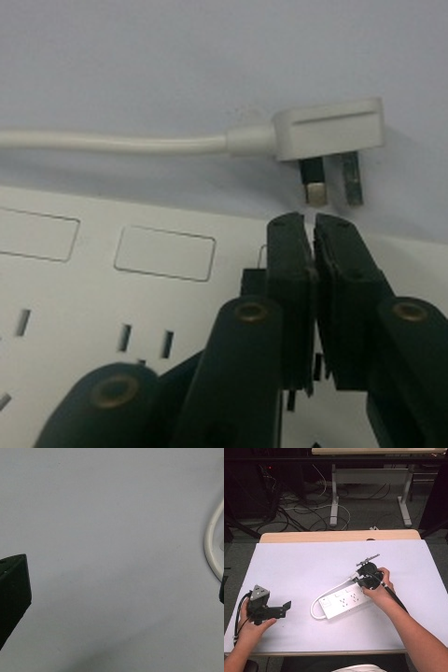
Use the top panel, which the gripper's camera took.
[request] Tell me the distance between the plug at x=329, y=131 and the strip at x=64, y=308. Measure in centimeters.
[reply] about 9.7 centimeters
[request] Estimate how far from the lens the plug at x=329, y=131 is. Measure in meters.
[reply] about 0.125 meters
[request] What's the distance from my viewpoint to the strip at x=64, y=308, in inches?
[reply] about 5.0 inches
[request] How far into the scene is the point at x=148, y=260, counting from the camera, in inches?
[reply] about 5.0 inches
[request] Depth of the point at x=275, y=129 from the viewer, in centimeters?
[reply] about 13.6 centimeters
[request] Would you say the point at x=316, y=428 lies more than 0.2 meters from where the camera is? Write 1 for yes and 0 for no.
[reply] 0
